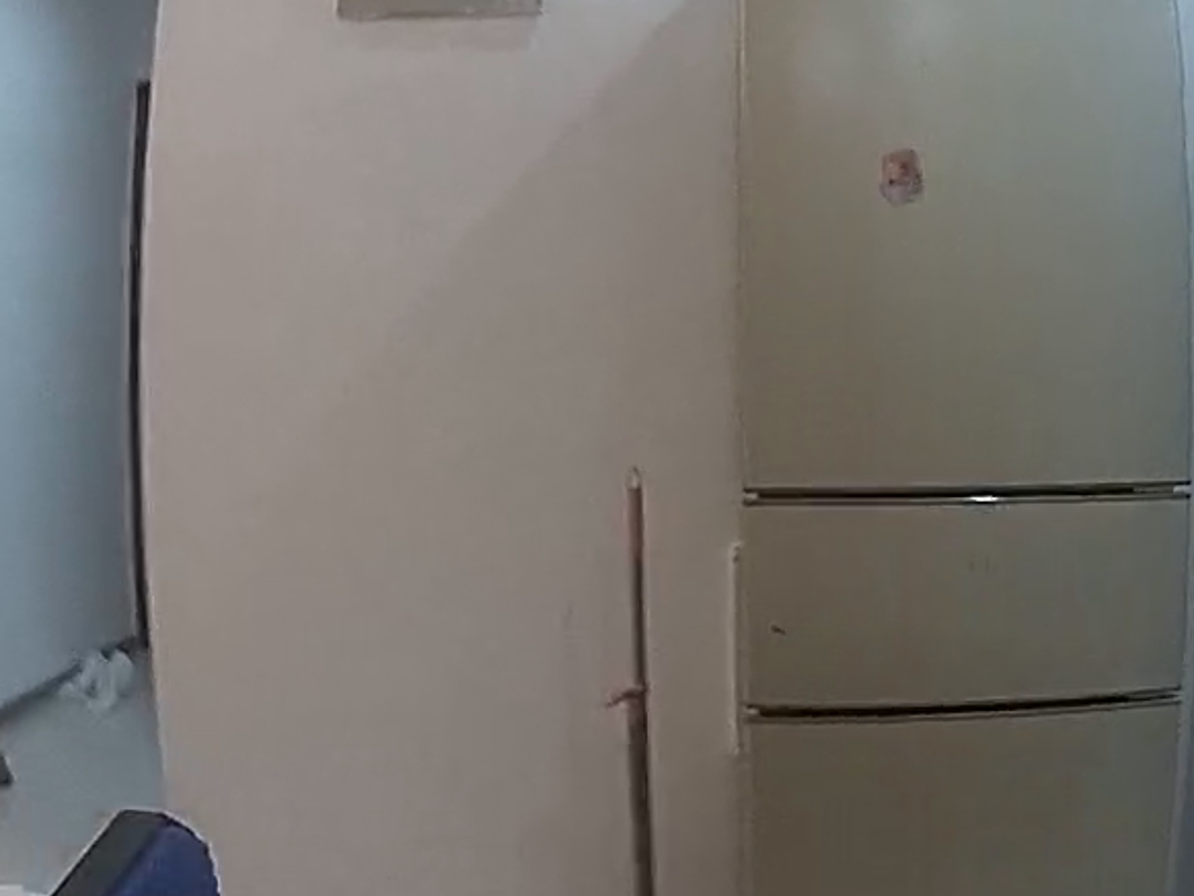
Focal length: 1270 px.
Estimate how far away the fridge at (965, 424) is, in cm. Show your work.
Physical size ≈ 51.8 cm
Opposite edges: (743, 424), (1191, 425)
Apparent size = √((1191 - 743)² + (425 - 424)²) = 448 px
Distance = focal length × physical size / apparent size = 1270 × 51.8 / 448 = 146.8 cm
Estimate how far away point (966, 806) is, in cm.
141.0
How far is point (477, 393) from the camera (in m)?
1.845
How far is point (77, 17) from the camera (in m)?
3.513
